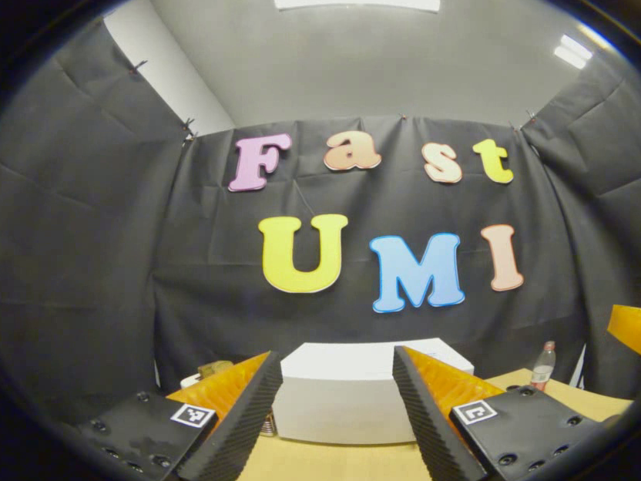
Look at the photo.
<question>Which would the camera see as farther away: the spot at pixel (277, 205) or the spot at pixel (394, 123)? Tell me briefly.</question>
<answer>My answer is the spot at pixel (394, 123).</answer>
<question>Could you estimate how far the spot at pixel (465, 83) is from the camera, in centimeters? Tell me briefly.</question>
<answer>That's 151.9 cm.</answer>
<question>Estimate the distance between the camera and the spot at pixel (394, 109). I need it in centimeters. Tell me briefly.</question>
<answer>It's roughly 212.9 cm from the lens.</answer>
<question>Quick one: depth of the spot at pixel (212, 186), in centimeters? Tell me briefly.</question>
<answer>Close to 108.1 cm.</answer>
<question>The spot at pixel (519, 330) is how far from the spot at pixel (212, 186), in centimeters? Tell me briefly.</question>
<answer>Roughly 155.3 cm in a straight line.</answer>
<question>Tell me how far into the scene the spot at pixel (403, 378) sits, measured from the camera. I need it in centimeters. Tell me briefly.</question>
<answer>Estimated at 11.0 cm.</answer>
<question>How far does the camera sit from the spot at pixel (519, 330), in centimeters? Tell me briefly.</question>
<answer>Depth: 69.2 cm.</answer>
